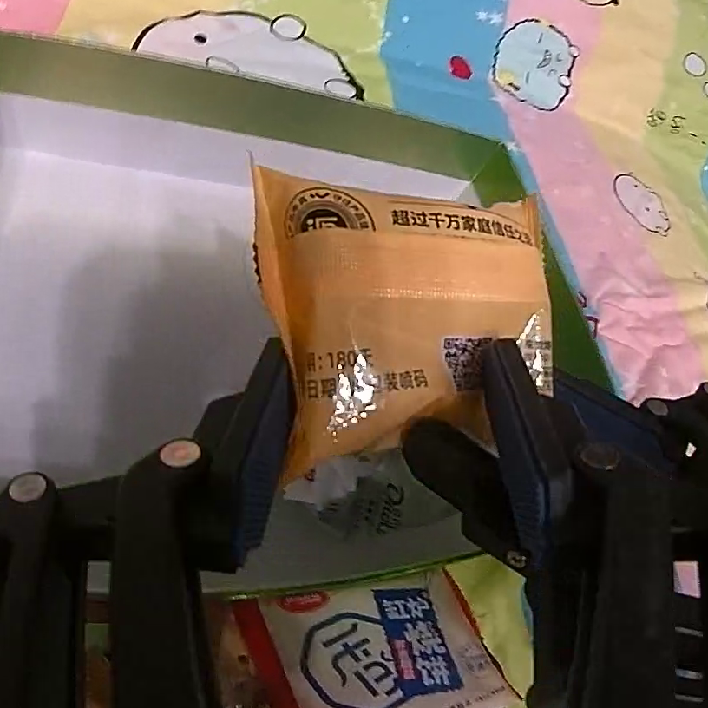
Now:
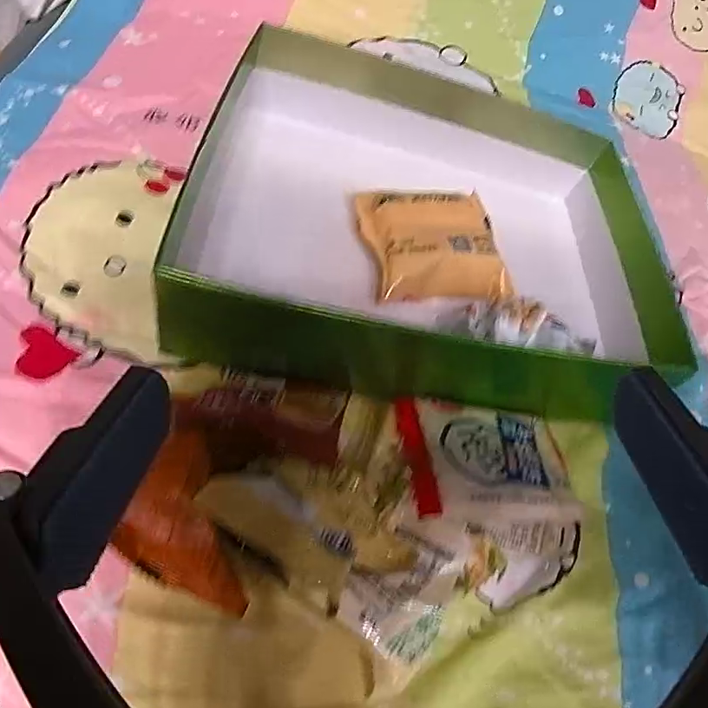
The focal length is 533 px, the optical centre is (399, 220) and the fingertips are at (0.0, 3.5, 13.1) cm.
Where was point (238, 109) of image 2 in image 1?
out of view
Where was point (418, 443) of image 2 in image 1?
[272, 670]
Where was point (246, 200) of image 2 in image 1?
[3, 290]
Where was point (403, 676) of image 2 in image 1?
out of view
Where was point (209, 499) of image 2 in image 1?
out of view
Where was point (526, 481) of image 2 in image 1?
[429, 687]
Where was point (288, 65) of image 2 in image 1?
[36, 85]
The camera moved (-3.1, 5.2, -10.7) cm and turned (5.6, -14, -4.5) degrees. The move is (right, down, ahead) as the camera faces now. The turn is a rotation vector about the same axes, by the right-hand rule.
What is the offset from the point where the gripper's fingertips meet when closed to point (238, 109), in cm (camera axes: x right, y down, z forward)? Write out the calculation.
Same point in image 1: out of view, so can't triangulate
Depth by eye: about 31.5 cm
Right of the camera: about -10.0 cm
Down from the camera: about -6.9 cm
From the fingertips = (right, down, depth) - fingertips = (-10.0, -6.9, 31.5) - (0.0, 3.5, 13.1) = (-10.0, -10.4, 18.4) cm
If I closed now, would that point be between the fingertips? no
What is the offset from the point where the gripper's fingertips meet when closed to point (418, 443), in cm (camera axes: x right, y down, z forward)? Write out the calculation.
Same point in image 1: (272, 670)
Lens distortion: too large to triangulate
Depth by eye: about 21.9 cm
Right of the camera: about 0.8 cm
Down from the camera: about 9.8 cm
From the fingertips = (right, down, depth) - fingertips = (0.8, 9.8, 21.9) - (0.0, 3.5, 13.1) = (0.8, 6.3, 8.8) cm
If I closed now, would that point be between the fingertips? no
